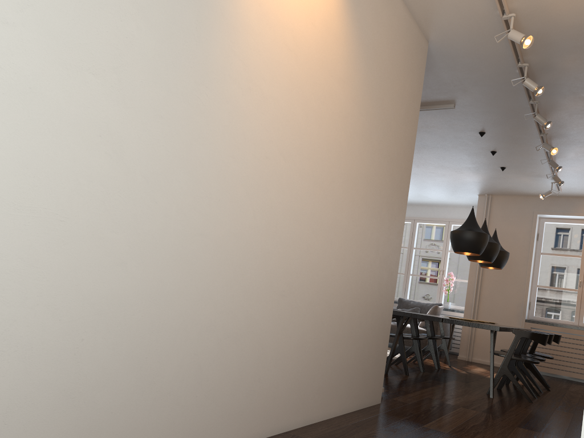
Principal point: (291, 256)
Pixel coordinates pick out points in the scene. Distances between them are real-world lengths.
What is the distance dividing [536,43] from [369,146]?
1658 millimetres

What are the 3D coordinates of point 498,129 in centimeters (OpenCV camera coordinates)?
(224, -139, 548)

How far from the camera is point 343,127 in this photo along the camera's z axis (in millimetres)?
2872

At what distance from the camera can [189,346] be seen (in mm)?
1965

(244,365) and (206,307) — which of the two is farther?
(244,365)

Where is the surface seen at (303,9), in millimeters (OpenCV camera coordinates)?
(53, -1187, 2419)

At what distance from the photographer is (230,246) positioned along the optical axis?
6.94 ft

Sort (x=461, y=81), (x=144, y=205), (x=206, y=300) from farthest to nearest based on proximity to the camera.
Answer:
(x=461, y=81)
(x=206, y=300)
(x=144, y=205)

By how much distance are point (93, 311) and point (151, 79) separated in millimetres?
787

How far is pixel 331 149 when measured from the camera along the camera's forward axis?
2.77 m

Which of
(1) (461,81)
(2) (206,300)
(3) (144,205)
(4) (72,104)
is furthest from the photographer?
(1) (461,81)

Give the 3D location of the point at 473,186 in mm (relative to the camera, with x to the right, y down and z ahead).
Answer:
(2908, -1123, 8075)

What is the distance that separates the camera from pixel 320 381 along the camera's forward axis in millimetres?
2910

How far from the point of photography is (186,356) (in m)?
1.95

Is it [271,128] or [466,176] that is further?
[466,176]

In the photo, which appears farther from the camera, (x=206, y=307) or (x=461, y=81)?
(x=461, y=81)

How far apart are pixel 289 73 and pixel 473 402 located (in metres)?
3.33

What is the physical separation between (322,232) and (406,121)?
1.42 m

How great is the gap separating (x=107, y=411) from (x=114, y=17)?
4.11 ft

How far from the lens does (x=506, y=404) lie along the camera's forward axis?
4.52 meters

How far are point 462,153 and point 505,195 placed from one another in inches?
90.2

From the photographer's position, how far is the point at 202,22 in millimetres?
1868

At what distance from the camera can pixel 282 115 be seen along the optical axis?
235 centimetres
